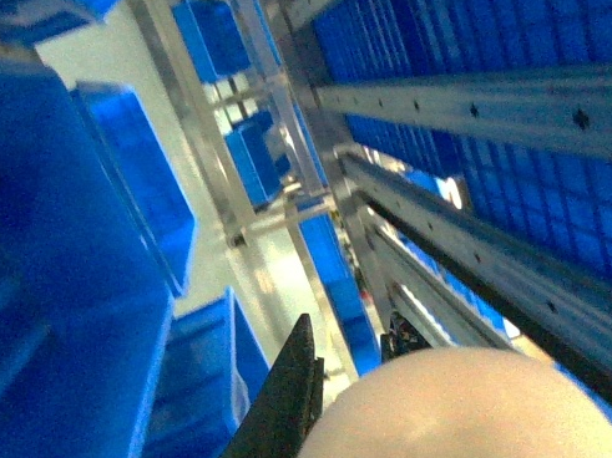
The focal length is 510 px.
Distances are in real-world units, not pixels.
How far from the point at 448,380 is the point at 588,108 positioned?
235mm

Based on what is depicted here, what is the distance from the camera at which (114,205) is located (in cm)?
60.4

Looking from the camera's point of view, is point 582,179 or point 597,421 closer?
point 597,421

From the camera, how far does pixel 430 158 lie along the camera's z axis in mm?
567

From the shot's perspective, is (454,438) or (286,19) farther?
(286,19)

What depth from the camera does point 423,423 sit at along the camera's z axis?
72mm

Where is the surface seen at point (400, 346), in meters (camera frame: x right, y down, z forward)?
(0.018, 0.022, 0.094)

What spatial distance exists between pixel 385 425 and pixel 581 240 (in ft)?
1.100

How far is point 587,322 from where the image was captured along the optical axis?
0.334 meters

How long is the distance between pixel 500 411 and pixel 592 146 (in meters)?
0.247

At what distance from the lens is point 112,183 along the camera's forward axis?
59.4 centimetres

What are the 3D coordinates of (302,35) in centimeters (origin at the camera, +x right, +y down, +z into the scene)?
(-0.7, -35.3, 90.5)

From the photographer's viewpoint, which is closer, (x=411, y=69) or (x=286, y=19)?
(x=411, y=69)

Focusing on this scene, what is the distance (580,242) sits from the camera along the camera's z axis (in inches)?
13.98

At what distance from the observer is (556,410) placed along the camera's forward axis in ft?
0.235

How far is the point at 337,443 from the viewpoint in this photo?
72mm

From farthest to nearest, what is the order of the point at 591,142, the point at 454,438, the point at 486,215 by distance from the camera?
the point at 486,215 > the point at 591,142 > the point at 454,438

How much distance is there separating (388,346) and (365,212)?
98.3 cm

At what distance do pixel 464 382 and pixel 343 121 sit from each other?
952 mm

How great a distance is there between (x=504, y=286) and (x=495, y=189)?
0.287 ft

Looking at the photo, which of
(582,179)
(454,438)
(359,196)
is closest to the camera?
(454,438)

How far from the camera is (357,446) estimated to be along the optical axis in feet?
0.231

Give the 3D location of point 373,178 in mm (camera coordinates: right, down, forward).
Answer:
(106, -80, 796)
